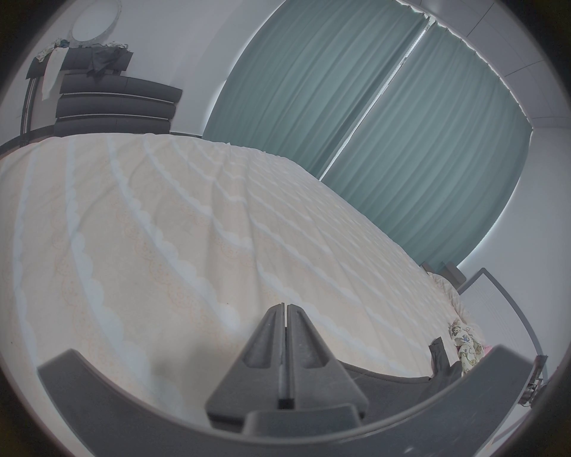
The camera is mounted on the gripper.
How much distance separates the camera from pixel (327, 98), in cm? 109.9
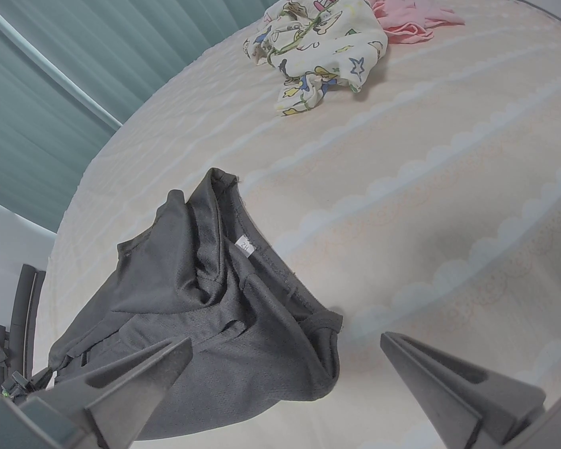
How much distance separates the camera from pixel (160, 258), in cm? 18.2
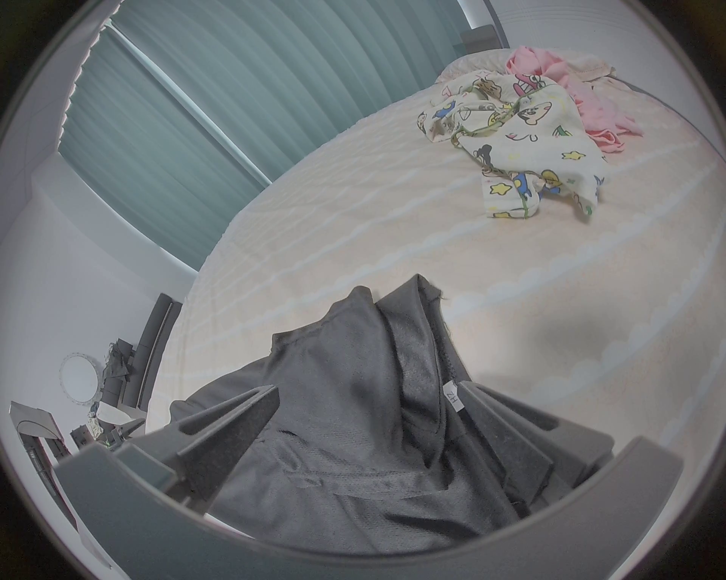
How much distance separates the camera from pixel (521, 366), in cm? 9.9
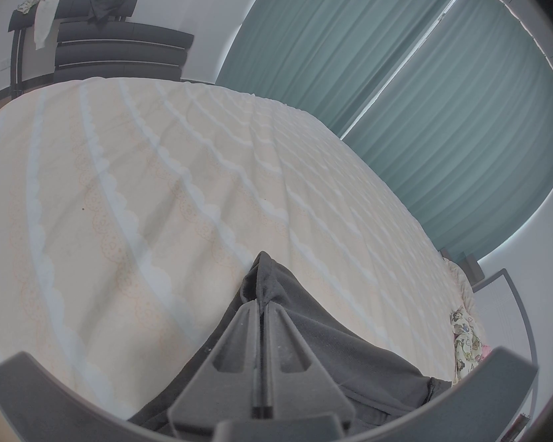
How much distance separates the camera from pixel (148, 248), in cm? 11.4
